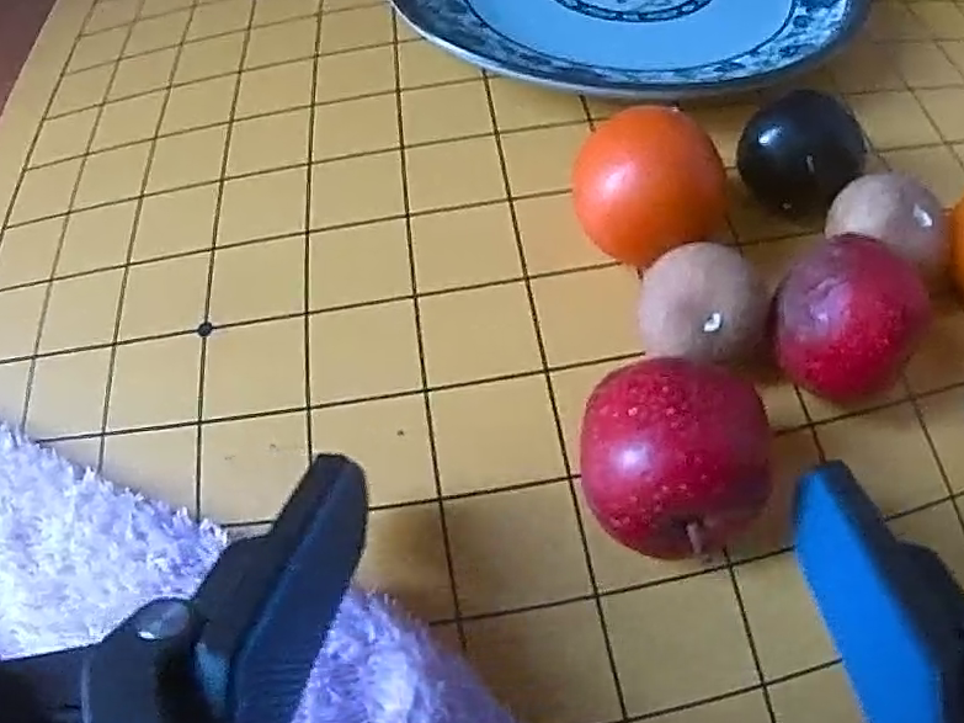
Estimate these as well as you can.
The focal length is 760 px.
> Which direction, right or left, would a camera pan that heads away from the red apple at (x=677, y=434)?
left
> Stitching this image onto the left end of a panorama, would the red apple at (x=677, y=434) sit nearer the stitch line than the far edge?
yes
